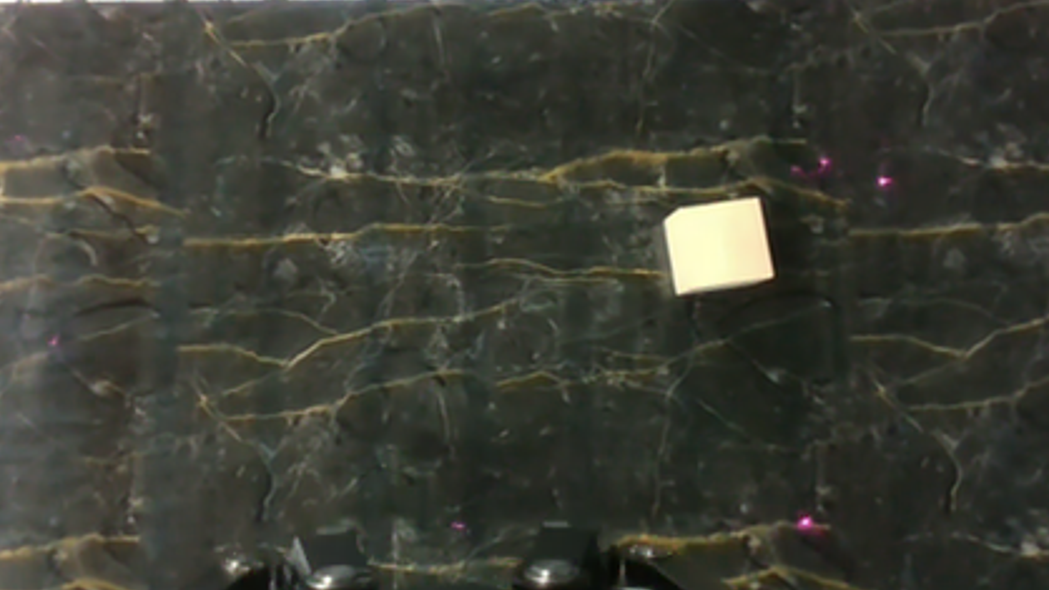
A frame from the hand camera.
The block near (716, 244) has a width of 4 cm.
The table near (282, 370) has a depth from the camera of 43 cm.
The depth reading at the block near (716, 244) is 42 cm.
